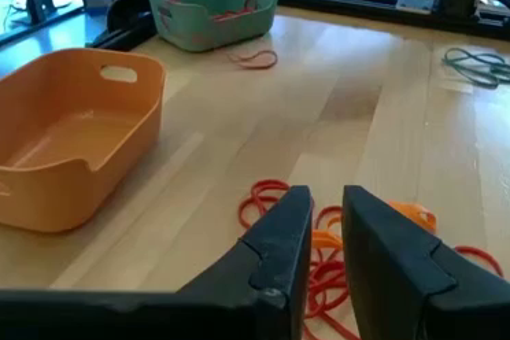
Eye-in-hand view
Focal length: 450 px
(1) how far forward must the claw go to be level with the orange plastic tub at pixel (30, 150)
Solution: Close to 20.9 cm.
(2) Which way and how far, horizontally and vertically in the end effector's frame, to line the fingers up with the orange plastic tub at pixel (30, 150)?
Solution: Shift 20.1 cm left and 7.3 cm down.
